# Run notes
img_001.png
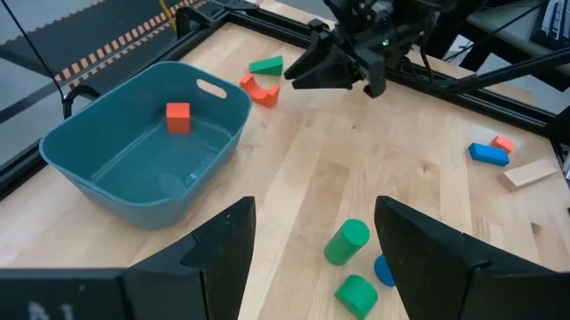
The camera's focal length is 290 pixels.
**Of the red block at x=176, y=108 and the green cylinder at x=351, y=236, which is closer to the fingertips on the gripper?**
The green cylinder.

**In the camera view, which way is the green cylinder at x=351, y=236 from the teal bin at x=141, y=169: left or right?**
Right.

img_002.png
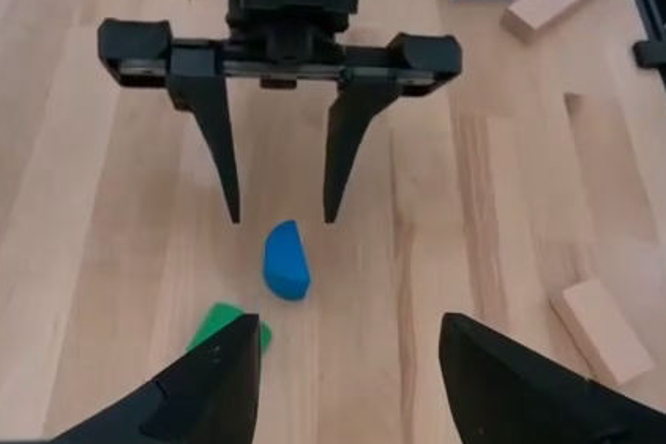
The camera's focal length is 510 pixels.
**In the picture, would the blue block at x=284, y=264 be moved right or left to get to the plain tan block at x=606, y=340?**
Right.

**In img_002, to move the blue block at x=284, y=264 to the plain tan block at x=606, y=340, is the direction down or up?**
Down.

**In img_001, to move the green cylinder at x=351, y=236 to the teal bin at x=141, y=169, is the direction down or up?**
Up.

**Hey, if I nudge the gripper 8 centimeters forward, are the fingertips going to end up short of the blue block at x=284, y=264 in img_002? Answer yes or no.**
Yes.

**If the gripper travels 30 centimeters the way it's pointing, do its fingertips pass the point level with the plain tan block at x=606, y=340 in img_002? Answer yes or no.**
Yes.

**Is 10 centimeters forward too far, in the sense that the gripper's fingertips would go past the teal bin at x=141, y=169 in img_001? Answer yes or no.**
No.

